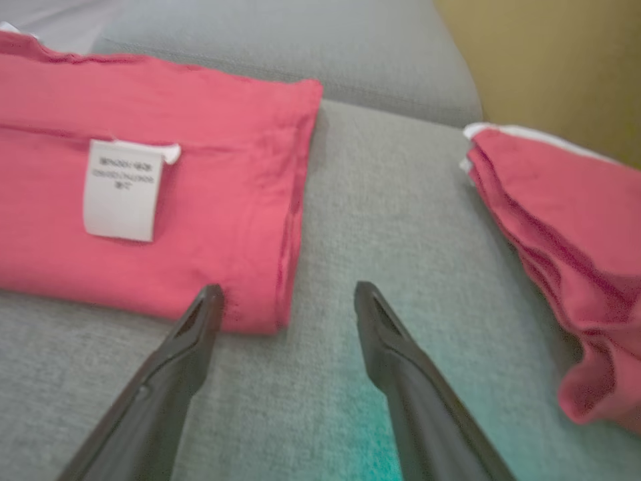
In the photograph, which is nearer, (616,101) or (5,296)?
(5,296)

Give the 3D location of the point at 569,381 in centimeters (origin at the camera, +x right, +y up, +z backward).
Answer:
(8.1, -4.6, -11.0)

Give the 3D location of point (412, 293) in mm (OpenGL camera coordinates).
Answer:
(36, -21, -133)

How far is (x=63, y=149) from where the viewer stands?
0.142 m

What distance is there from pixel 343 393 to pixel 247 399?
3.0cm

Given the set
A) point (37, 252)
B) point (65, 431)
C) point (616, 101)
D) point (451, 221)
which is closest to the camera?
point (65, 431)

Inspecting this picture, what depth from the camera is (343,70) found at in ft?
1.370

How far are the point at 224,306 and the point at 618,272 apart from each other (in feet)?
0.403

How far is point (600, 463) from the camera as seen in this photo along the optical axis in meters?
0.104

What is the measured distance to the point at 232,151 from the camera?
16.0 cm

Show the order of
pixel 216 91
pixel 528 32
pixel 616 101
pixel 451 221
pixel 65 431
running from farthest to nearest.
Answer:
1. pixel 528 32
2. pixel 616 101
3. pixel 216 91
4. pixel 451 221
5. pixel 65 431

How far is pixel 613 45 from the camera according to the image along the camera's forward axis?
1.176 ft

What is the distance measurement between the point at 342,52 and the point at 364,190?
32.9cm

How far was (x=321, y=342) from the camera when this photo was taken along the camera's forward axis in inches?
4.30

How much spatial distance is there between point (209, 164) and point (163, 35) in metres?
0.370

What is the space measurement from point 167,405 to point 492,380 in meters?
0.105

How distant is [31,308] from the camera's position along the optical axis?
0.093 metres

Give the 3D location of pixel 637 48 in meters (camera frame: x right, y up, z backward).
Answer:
(0.305, 0.185, -0.345)

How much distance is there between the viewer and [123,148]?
0.115 m

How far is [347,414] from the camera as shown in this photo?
0.096 meters

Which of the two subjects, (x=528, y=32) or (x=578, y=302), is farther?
(x=528, y=32)

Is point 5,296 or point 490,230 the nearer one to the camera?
point 5,296
